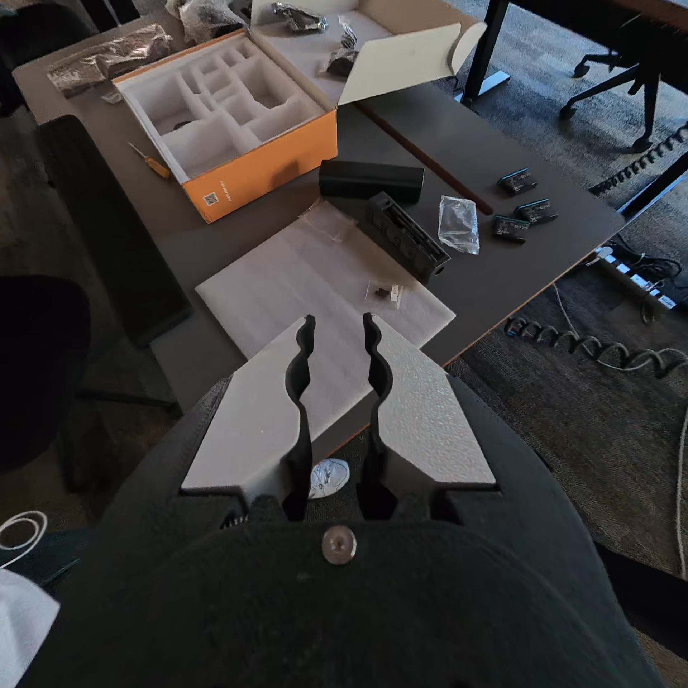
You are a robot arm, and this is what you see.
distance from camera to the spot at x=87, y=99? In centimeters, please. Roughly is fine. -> 67 centimeters
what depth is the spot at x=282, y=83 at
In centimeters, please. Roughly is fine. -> 55 centimeters
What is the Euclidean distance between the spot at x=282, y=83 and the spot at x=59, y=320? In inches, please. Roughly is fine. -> 31 inches
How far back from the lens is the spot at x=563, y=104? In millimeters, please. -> 1589 millimeters
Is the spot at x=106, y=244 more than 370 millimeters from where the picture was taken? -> yes
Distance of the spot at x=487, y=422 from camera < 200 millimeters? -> yes
